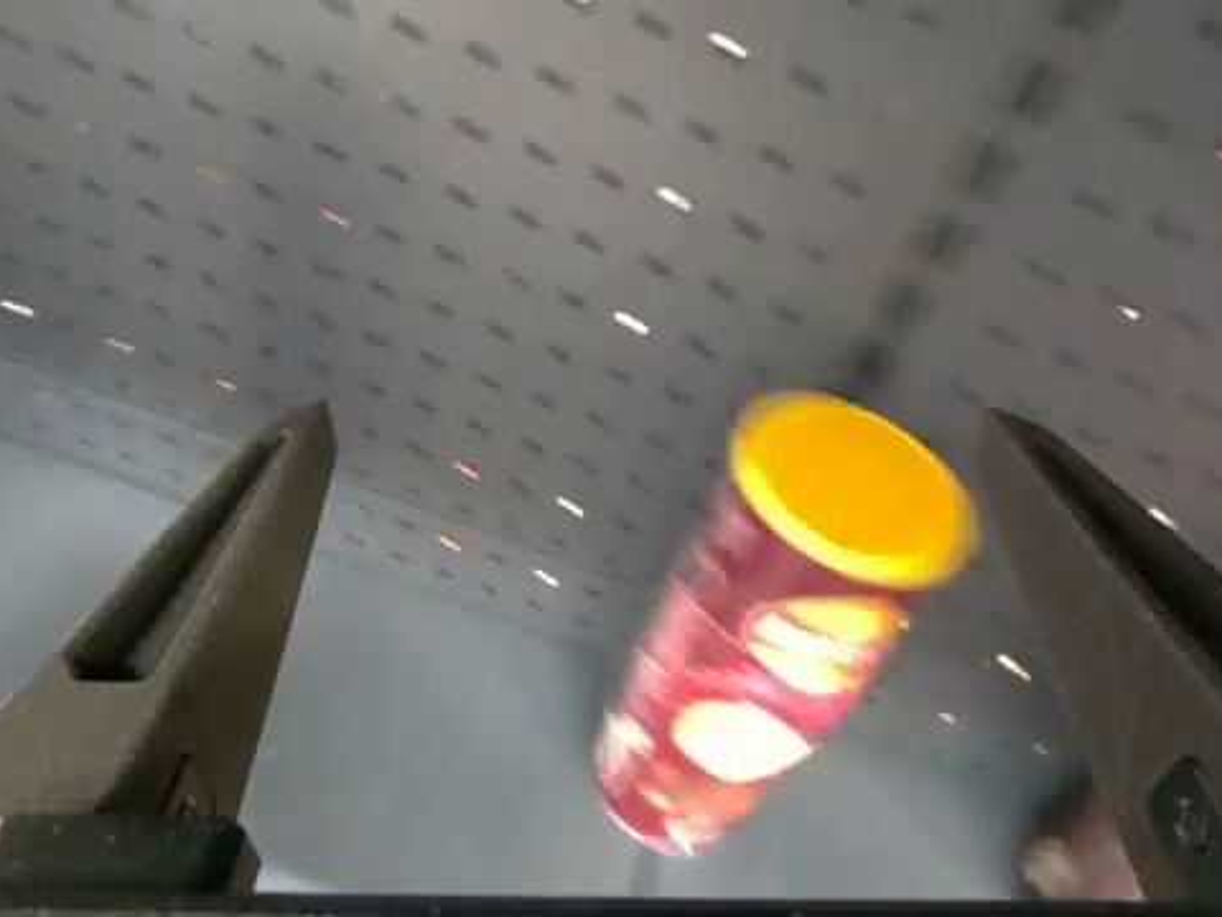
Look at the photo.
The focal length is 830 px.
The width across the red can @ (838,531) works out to 7.8 centimetres.
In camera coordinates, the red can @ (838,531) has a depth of 25.2 centimetres.
